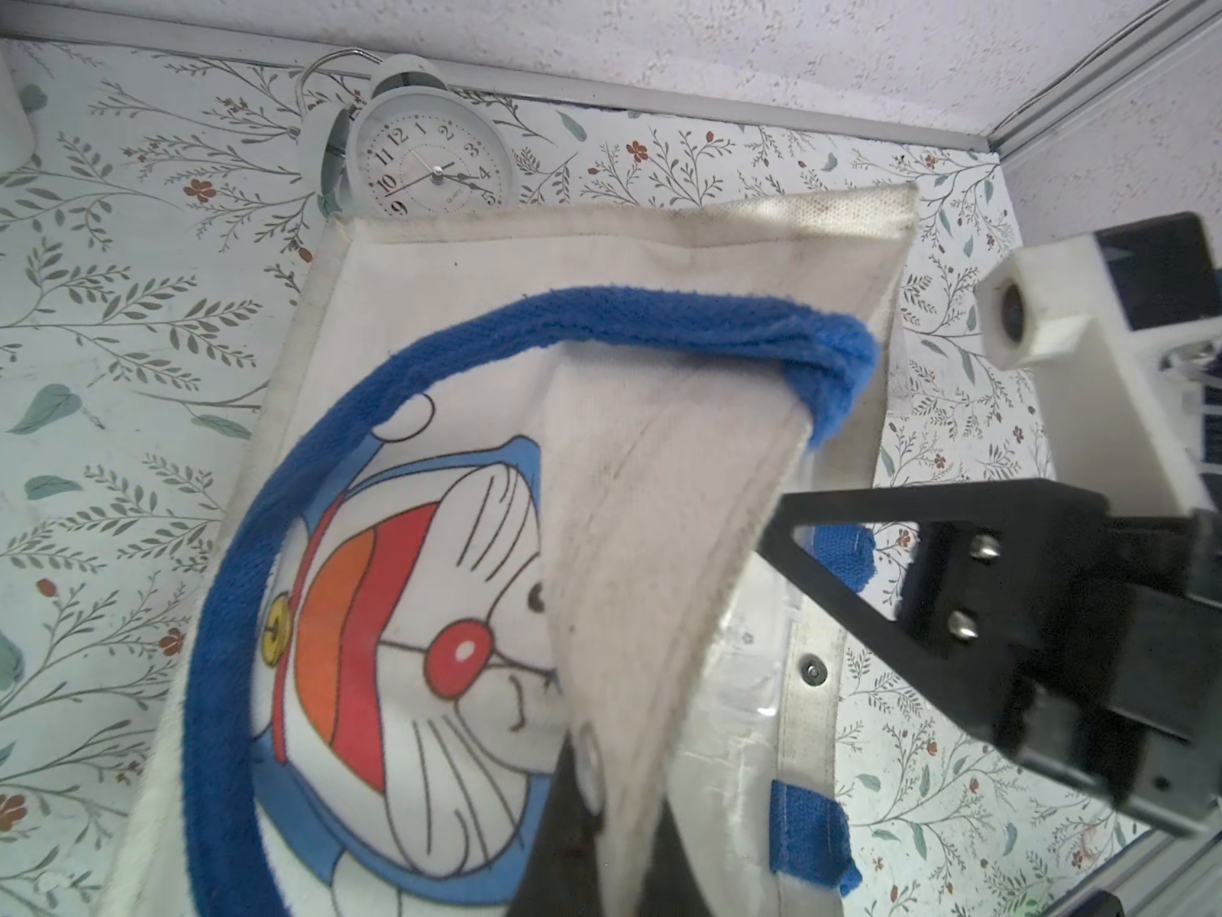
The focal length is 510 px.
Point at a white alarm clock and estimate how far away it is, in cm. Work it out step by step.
Position in the image: (412, 157)
Endpoints: (299, 135), (495, 130)
Size in pixels = sqrt((495 - 299)^2 + (135 - 130)^2) = 196 px
True size: about 11.4 cm
Depth = focal length * true size / size in pixels = 510 * 11.4 / 196 = 29.7 cm
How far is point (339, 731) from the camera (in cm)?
13.8
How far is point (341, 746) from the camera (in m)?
0.14
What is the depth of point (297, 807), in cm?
13.6
